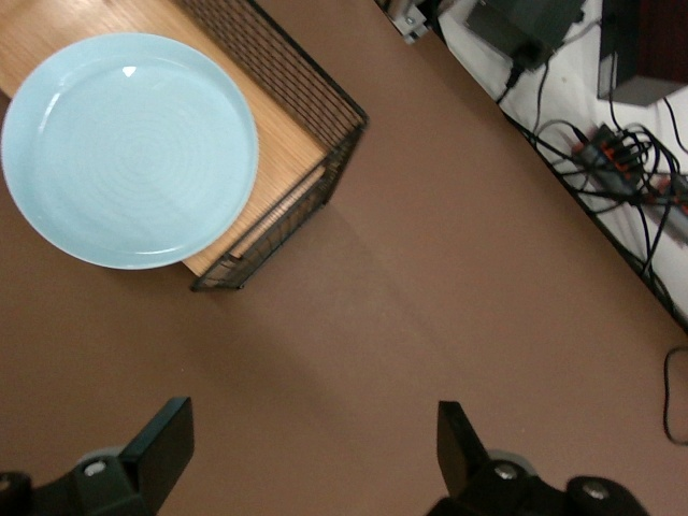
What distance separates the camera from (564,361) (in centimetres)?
54.7

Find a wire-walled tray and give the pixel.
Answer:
[316, 115]

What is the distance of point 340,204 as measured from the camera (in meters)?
0.519

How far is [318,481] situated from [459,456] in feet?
1.413

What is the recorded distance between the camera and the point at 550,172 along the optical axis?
1.850ft

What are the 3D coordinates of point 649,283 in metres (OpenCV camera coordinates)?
(0.422, 0.033, 0.573)

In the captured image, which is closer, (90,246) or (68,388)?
(90,246)

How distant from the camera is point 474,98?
55.5 centimetres

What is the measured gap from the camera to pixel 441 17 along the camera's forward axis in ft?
1.827

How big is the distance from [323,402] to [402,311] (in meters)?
0.147

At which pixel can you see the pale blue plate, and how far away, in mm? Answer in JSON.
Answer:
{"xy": [130, 147], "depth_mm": 333}

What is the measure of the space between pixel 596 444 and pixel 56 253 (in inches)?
27.97

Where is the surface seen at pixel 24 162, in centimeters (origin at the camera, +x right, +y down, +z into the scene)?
(-24.5, -7.4, 31.3)

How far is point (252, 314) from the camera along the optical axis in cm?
49.5

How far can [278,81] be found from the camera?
1.207 feet

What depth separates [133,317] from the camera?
476mm

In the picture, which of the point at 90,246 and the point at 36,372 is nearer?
the point at 90,246

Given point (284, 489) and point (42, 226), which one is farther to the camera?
point (284, 489)

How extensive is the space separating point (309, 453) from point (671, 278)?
547 mm
